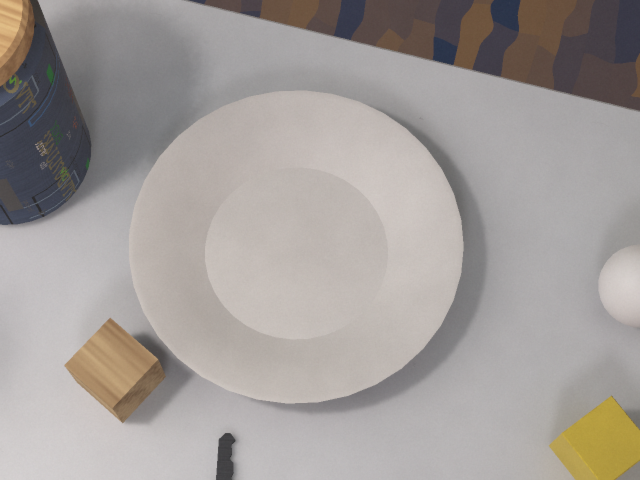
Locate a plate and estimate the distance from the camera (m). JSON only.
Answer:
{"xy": [296, 246], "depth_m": 0.583}

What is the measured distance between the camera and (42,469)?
1.791ft

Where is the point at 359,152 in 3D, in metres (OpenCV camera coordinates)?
(0.020, -0.044, 0.594)

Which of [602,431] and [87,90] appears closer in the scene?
[602,431]

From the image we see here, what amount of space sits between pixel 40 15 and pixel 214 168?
0.424 ft

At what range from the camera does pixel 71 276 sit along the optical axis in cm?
58.0

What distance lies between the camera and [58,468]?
1.792 ft

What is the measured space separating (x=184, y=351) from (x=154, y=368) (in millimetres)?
17

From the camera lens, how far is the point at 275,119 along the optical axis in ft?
1.952

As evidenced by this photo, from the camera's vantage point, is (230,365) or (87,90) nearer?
(230,365)

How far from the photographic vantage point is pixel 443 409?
21.98 inches

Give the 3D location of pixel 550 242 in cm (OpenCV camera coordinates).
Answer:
(11.6, 0.1, 58.9)

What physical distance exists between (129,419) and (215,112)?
15.8 cm

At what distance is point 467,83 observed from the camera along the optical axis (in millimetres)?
621

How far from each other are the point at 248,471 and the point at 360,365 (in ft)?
0.236

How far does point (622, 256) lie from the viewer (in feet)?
1.812

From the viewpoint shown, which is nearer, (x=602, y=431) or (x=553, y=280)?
(x=602, y=431)

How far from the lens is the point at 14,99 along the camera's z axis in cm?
48.5
